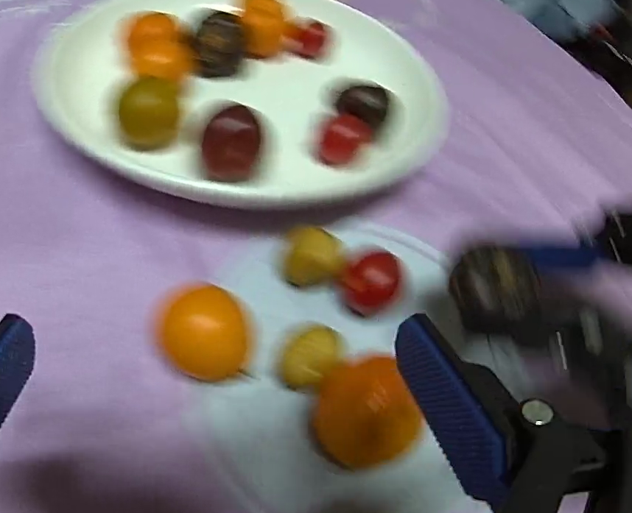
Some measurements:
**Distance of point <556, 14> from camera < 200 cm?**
Yes.

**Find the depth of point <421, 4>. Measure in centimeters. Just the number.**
43.3

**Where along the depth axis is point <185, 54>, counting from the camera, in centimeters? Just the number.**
24.3

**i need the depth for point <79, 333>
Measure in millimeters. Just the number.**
167

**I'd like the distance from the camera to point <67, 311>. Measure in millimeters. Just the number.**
171

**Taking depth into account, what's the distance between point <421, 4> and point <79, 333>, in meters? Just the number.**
0.460

